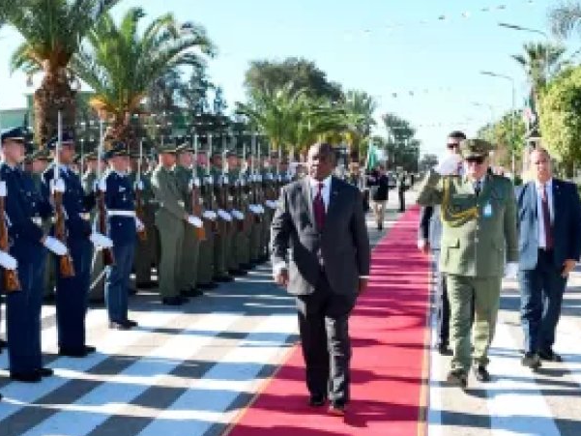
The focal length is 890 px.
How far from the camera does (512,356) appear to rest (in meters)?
8.23

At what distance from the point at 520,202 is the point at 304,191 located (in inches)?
102

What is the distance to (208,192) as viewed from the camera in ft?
41.6

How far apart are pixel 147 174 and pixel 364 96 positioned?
178 feet

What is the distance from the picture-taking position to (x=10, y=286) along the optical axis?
6711 mm

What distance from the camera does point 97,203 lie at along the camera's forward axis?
9.06m

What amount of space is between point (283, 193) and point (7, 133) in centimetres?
253

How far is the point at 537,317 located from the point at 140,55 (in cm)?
1596

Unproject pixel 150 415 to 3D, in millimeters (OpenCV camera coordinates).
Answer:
(-981, 1379, 6236)

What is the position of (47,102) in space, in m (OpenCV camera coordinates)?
(-4.76, -2.26, 17.44)

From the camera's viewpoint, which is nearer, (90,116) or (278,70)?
(90,116)

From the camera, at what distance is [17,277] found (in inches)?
275

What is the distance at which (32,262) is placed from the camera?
7295 millimetres

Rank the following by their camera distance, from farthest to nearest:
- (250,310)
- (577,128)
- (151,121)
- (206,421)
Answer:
(151,121), (577,128), (250,310), (206,421)

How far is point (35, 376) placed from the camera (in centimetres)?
721

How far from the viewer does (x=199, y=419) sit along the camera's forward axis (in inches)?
241

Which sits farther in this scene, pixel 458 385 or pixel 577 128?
pixel 577 128

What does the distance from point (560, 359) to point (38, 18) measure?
12.4 meters

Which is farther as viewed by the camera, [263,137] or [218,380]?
[263,137]

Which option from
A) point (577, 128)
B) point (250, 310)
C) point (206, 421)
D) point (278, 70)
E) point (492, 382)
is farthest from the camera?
point (278, 70)

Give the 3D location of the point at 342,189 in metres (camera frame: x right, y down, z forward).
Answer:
(0.36, -0.20, 6.20)

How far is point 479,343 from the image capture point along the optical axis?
7.15 metres

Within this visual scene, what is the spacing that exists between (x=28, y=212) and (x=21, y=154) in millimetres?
490
